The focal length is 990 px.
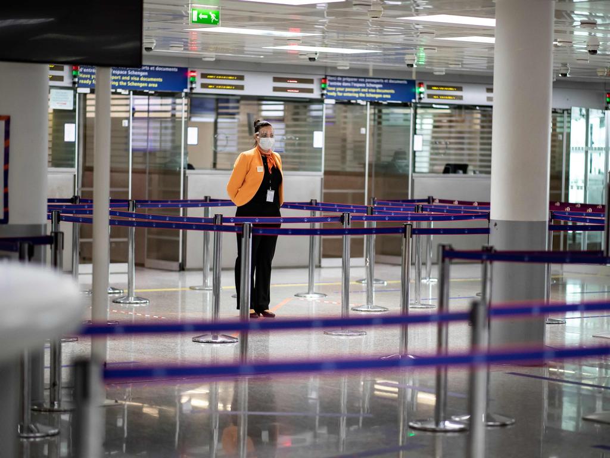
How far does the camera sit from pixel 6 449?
17.1 ft

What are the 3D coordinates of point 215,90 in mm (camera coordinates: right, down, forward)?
(-1424, -2200, 15664)

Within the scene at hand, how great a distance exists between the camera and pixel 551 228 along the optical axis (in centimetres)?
1038

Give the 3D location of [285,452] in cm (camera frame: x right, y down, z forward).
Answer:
(-11, 130, 573)

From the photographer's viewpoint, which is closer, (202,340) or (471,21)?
(202,340)

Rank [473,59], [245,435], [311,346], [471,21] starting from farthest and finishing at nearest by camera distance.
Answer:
[473,59] → [471,21] → [311,346] → [245,435]

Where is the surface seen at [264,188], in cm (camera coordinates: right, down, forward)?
(-43, -43, 1066)

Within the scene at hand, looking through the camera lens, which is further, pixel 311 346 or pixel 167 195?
pixel 167 195

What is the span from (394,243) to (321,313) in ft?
21.6

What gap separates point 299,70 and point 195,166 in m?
2.38

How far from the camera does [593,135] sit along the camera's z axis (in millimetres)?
19047

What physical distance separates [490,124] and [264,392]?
12.2 metres

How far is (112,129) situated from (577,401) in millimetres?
10021

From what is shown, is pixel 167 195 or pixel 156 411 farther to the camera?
pixel 167 195

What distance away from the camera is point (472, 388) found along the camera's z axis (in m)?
4.80

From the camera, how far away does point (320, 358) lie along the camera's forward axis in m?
8.56

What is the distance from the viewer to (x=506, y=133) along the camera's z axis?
876 centimetres

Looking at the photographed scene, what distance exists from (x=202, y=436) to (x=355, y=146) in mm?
11511

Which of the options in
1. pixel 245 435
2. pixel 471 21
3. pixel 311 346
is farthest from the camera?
pixel 471 21

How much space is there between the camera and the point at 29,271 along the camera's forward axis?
10.8 ft

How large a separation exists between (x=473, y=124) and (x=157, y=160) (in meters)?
6.11

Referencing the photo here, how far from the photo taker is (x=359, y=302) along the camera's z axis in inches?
492

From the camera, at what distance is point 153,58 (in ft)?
49.8
